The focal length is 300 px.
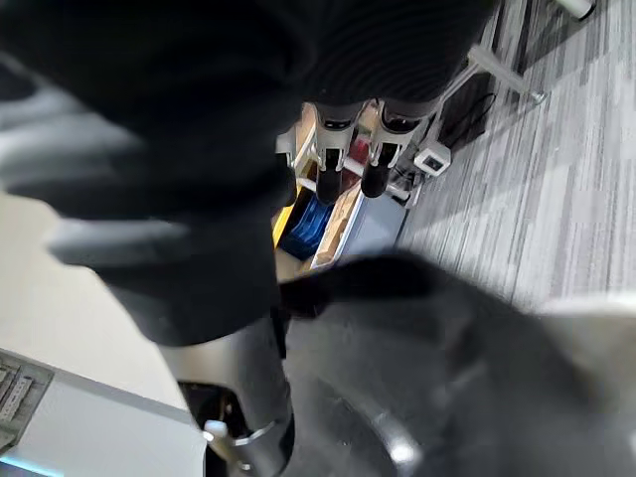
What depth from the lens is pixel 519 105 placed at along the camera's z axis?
1.061m

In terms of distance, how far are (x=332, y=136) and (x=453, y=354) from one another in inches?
4.95

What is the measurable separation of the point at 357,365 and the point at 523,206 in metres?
0.954

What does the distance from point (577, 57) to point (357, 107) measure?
48.77 inches

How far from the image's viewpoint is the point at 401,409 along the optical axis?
0.488ft

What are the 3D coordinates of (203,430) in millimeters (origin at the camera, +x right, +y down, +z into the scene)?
(-29, 49, 81)

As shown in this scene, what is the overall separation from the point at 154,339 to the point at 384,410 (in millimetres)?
127

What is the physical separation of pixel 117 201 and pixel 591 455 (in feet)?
0.688

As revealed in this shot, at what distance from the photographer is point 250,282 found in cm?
6.6

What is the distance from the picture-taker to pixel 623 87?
2.342 feet

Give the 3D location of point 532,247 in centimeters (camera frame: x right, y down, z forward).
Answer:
(60.2, -0.9, 80.2)

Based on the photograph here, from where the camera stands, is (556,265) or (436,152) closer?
(556,265)

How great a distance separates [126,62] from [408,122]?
10.2 centimetres

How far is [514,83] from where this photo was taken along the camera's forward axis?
962mm

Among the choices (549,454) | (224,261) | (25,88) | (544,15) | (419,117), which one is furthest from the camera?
(544,15)

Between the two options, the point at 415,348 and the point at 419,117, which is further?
the point at 415,348

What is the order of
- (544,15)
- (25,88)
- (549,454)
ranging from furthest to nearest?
(544,15) > (549,454) > (25,88)

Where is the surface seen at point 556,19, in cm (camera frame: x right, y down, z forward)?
(89.3, -83.8, 104.2)

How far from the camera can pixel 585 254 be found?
0.665 meters

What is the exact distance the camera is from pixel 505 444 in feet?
0.415

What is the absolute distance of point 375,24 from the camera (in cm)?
5.2

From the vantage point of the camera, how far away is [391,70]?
6.1 centimetres

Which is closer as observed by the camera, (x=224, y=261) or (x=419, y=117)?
(x=224, y=261)
